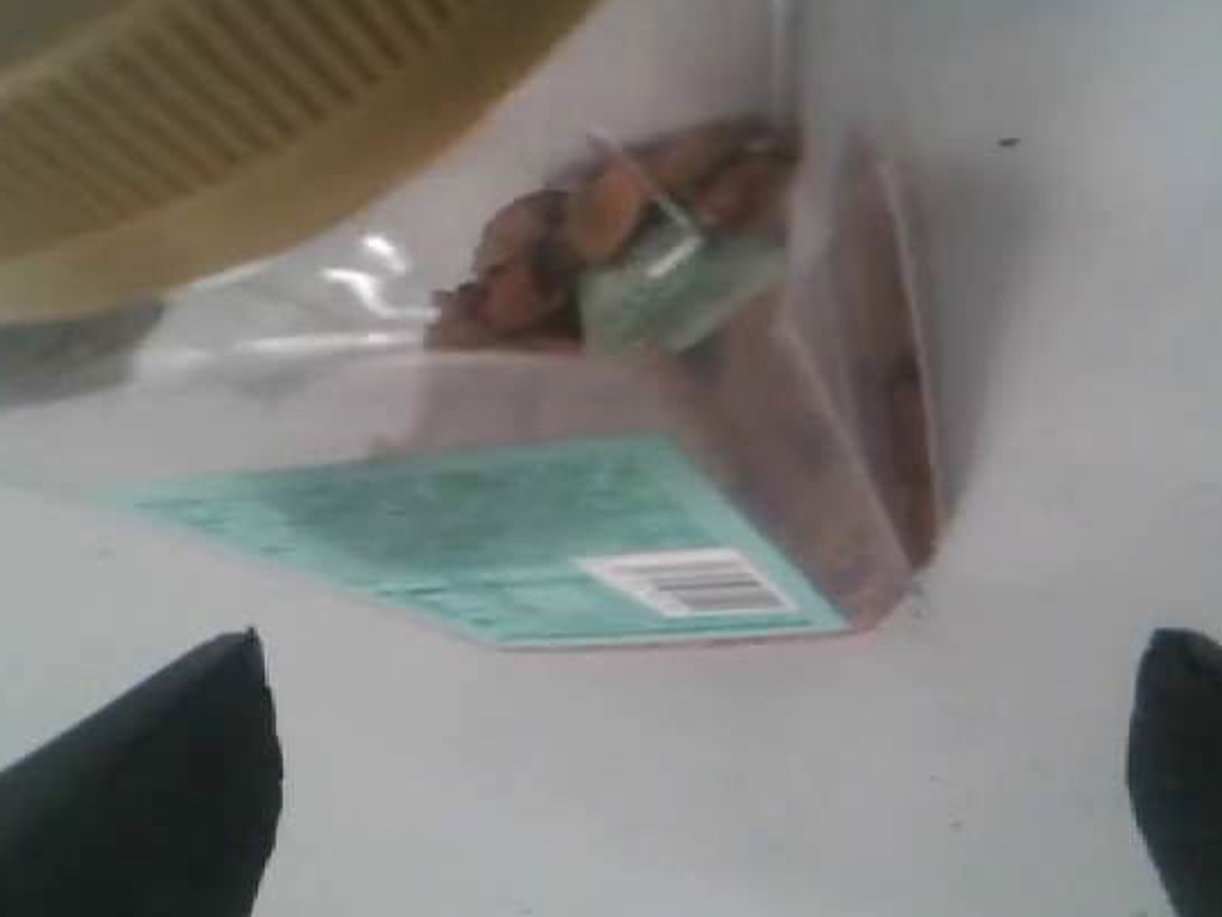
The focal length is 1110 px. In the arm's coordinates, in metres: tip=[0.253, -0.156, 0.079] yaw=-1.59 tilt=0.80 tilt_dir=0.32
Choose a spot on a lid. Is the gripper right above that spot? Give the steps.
Lid: at (200, 89)
Spot straight below the gripper: (852, 771)
Gap right in the image ≈ -0.005 m
Gap up in the image ≈ 0.026 m
Image right, in the arm's axes = (cos(yaw), sin(yaw)) = (cos(-1.59), sin(-1.59)) = (-0.019, -1.000)
Image up, in the arm's axes = (-sin(yaw), cos(yaw)) = (1.000, -0.019)
Move = gap right × image right + gap up × image up = -0.005 × (-0.019, -1.000) + 0.026 × (1.000, -0.019) = (0.026, 0.005) m
New position = tip + move = (0.253, -0.156) + (0.026, 0.005) = (0.279, -0.151) m
Distance to move = √(0.026² + 0.005²) = 0.026 m
Lined up (within 0.02 m)? 0.026 ≥ 0.02, so no
